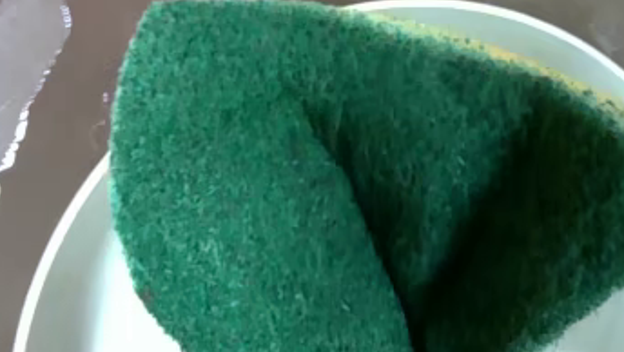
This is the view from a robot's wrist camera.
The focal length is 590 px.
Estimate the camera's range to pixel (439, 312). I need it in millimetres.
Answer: about 74 mm
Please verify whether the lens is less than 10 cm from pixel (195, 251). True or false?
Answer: true
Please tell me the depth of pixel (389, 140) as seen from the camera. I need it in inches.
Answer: about 3.0 in
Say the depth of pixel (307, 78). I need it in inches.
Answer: about 3.1 in
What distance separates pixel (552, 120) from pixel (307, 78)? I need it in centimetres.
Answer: about 3.2 cm
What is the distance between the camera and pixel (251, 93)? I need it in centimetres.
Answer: about 8.0 cm
